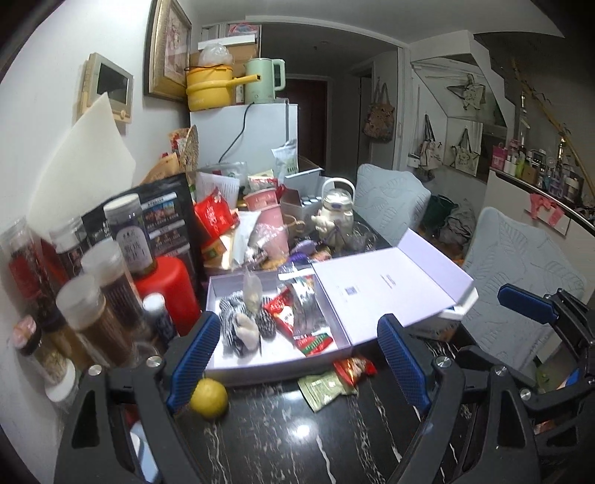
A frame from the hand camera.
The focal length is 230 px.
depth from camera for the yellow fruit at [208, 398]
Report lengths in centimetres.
24.1 centimetres

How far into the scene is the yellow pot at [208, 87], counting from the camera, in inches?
29.5 inches

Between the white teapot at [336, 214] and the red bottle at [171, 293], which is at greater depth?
the white teapot

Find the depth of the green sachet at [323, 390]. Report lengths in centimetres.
29.3 centimetres

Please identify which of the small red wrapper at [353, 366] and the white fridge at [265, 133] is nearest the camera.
the small red wrapper

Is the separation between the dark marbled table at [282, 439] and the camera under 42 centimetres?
yep

